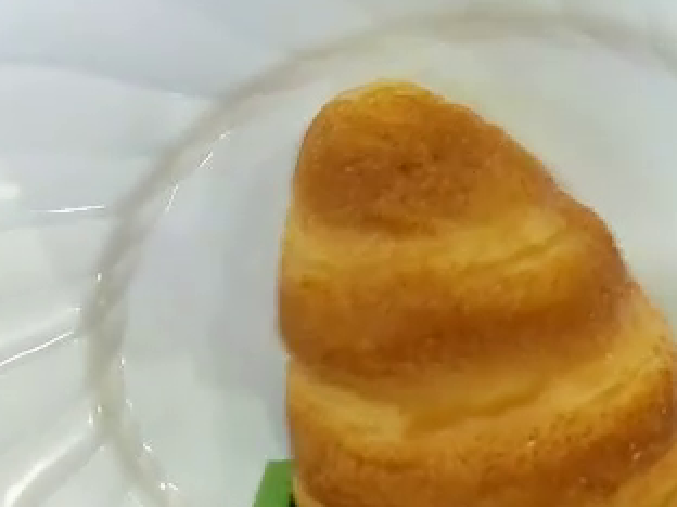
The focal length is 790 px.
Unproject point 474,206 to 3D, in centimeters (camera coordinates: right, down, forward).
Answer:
(1.7, -0.6, 9.6)

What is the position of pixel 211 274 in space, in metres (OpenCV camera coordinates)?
(-0.021, 0.003, 0.128)

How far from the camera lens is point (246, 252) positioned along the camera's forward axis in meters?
0.126

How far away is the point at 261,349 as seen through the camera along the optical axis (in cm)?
13.7

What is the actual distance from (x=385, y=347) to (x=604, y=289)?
0.103 feet

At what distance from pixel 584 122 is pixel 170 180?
0.206 ft

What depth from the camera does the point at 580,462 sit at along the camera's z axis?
101mm

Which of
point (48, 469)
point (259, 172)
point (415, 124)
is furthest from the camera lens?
point (48, 469)

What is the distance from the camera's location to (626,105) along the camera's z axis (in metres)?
0.109

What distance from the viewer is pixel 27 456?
0.147 metres

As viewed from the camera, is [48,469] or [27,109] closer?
[27,109]

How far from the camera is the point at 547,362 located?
10.0cm

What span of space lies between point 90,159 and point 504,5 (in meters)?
0.064

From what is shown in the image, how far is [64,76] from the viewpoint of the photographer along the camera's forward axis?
0.107 metres

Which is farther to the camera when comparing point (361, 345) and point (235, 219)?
point (235, 219)

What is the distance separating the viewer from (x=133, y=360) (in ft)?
0.449

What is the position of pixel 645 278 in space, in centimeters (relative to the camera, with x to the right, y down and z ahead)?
(5.2, 0.4, 12.6)

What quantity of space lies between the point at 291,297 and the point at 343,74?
3.2 centimetres

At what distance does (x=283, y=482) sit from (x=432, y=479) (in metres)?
0.039

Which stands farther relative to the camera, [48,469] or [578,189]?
[48,469]

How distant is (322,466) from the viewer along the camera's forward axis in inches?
4.22

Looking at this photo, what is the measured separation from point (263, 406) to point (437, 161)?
68mm

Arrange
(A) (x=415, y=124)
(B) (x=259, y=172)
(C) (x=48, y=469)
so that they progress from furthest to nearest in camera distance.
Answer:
(C) (x=48, y=469), (B) (x=259, y=172), (A) (x=415, y=124)
